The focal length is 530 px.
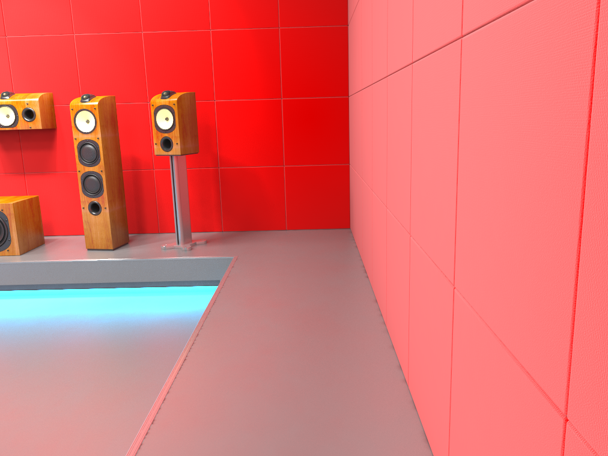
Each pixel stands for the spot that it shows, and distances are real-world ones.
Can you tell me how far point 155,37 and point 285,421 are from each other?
3218 millimetres

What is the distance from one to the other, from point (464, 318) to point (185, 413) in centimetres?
94

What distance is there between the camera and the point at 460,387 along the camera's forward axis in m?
1.09

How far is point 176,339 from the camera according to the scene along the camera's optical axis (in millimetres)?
2767

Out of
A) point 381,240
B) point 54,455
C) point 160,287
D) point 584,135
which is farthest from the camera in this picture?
point 160,287

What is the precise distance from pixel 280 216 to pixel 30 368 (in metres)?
2.13

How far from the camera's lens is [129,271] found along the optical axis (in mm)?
3423

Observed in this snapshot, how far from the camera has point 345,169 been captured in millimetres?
4065

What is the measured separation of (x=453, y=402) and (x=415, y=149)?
27.1 inches

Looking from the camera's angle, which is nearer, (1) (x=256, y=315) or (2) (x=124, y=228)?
(1) (x=256, y=315)

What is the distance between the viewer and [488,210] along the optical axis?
890mm

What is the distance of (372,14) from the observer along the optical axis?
2.41m

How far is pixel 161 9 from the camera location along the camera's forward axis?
3.84 meters

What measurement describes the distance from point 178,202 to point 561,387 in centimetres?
321

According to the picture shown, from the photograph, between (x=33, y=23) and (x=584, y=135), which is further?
(x=33, y=23)

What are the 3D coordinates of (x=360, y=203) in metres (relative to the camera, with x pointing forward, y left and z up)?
(3.21, -0.34, 0.14)

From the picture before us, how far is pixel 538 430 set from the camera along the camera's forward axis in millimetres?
709

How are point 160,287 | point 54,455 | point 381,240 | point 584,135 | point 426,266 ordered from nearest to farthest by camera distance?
1. point 584,135
2. point 426,266
3. point 54,455
4. point 381,240
5. point 160,287

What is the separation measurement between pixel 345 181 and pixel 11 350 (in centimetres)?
247

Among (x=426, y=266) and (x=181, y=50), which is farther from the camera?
(x=181, y=50)

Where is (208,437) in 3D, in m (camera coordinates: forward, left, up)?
(1.47, 0.26, -0.58)

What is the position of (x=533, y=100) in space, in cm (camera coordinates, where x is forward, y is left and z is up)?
(70, -30, 17)

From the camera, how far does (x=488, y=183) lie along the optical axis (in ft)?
2.91
